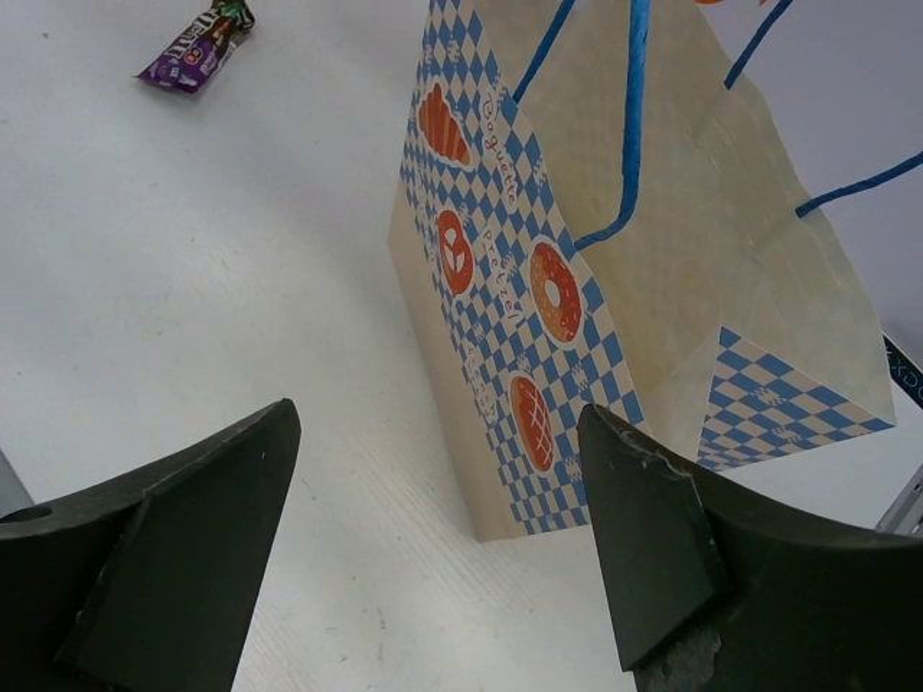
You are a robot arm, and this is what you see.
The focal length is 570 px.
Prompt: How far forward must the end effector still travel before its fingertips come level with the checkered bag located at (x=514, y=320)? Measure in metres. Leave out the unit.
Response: 0.120

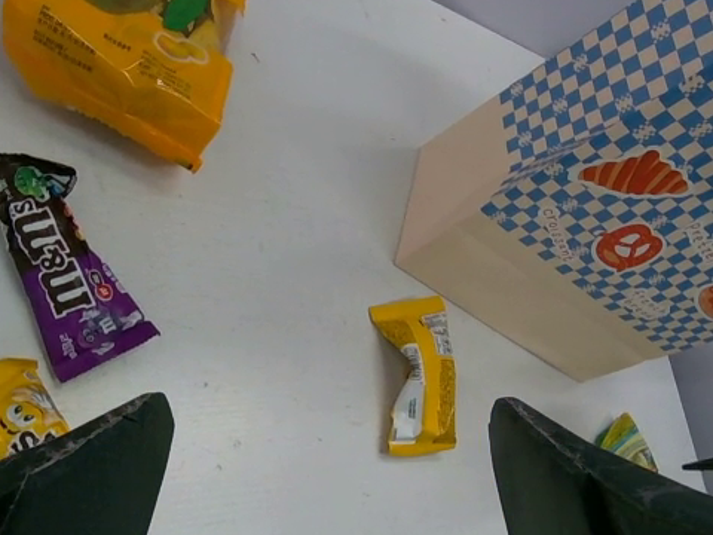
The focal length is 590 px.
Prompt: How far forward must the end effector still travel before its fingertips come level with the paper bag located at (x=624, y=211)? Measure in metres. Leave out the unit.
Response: 0.255

